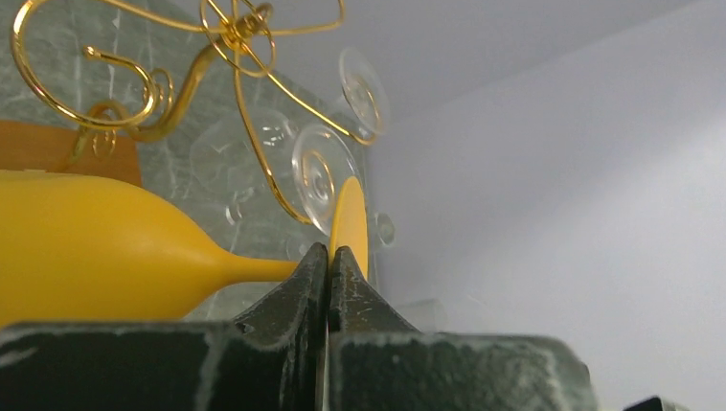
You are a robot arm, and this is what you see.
Give me the depth of the surface at (651, 340).
Options: 213.4cm | 146.4cm | 68.9cm | 100.4cm
68.9cm
Range to the surface at (50, 129)?
Options: 9.5cm | 41.5cm | 19.9cm | 4.6cm
41.5cm
How far is the surface at (232, 175) from me, looking through this camera?
Options: 64.2cm | 180.3cm | 107.6cm | 38.3cm
64.2cm
So is the surface at (23, 259) further from the camera than 25cm, would you say?
Options: Yes | No
No
